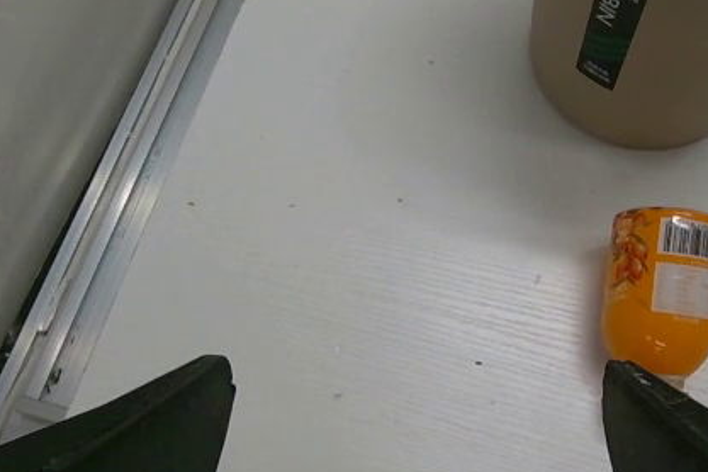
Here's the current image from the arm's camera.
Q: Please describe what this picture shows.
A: The picture shows an orange bottle and part of a beige container with a dark label on a white surface, with a metal rail along the left side and two black gripper fingers at the bottom.
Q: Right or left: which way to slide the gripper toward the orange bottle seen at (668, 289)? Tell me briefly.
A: Relative to the end effector, the orange bottle seen at (668, 289) falls on the right.
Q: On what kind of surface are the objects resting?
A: The objects are resting on a flat white surface with a faint wood-grain pattern and a few dark specks.
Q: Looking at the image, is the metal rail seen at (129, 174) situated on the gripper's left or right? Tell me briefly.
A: In this image, the metal rail seen at (129, 174) sits on the gripper's left.
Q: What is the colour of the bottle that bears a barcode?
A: The bottle is orange.
